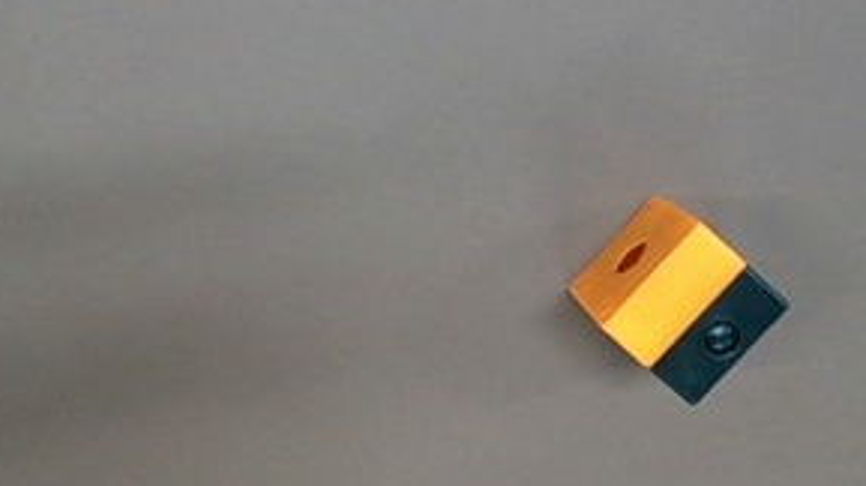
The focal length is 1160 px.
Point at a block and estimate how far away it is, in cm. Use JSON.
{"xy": [663, 289], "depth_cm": 56.4}
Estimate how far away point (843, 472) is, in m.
0.66
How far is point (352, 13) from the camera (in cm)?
61.5
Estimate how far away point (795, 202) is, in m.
0.64
